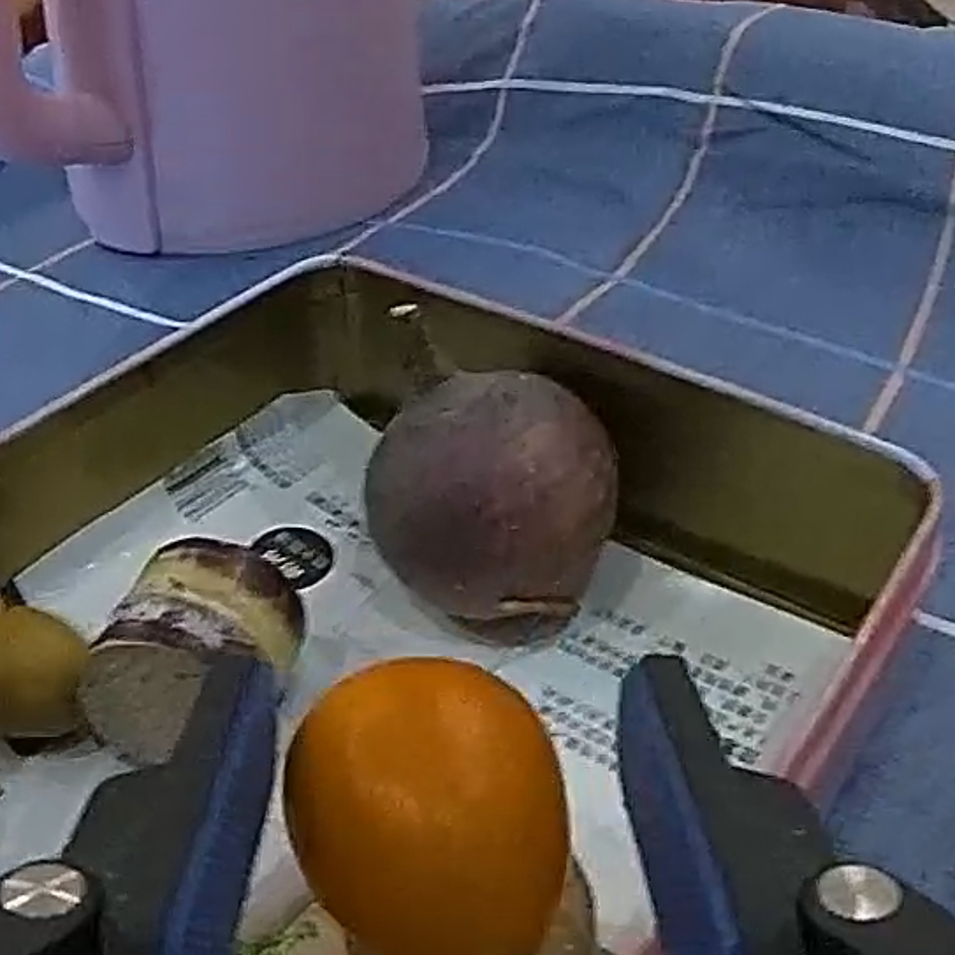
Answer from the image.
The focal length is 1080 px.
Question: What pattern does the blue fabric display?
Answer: The blue fabric displays a pattern of thin, pale intersecting lines.

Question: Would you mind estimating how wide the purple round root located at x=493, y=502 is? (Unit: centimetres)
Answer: 4.5 centimetres

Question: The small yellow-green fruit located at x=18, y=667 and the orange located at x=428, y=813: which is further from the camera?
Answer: The small yellow-green fruit

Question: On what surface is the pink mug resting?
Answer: A blue cloth

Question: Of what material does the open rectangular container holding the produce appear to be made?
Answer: Metal

